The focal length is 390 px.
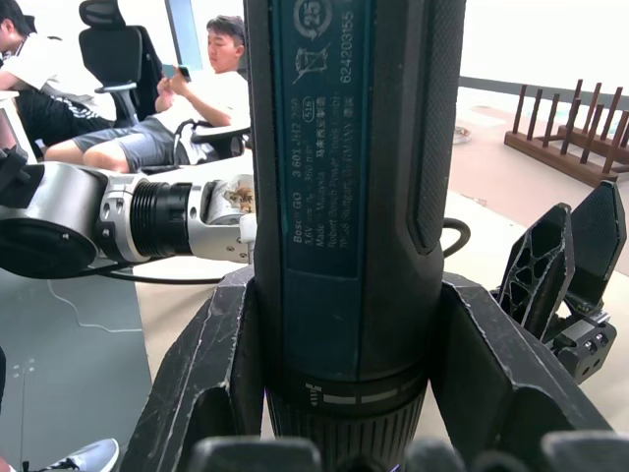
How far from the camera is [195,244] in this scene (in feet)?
0.94

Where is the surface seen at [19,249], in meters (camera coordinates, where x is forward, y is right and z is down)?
(0.258, -0.201, 0.012)

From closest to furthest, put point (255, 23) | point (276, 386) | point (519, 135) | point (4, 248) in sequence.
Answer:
point (255, 23) → point (276, 386) → point (4, 248) → point (519, 135)

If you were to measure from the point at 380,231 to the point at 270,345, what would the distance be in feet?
0.11

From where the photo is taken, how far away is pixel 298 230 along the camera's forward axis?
0.216 ft

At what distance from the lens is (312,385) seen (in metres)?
0.08

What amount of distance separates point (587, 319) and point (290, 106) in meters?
0.23

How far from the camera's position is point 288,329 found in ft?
0.24

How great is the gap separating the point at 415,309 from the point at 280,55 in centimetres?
4.9

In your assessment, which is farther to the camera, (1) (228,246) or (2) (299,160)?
(1) (228,246)

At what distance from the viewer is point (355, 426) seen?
7.7 cm

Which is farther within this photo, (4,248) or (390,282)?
(4,248)

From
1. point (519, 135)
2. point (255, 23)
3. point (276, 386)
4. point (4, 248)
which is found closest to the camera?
point (255, 23)

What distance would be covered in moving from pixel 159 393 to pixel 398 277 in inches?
1.66

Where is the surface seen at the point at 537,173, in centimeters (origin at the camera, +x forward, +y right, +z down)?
(55.5, 31.8, -8.4)

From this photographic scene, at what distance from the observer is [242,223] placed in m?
0.28

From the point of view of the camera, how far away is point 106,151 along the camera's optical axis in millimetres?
1423

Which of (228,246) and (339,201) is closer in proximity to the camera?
(339,201)

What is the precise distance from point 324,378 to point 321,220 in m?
0.03

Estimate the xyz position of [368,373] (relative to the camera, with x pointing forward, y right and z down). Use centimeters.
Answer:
(7.2, 1.0, 2.6)

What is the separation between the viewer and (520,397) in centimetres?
5.7

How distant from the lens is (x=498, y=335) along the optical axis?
0.06 meters

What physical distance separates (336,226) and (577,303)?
0.22 m
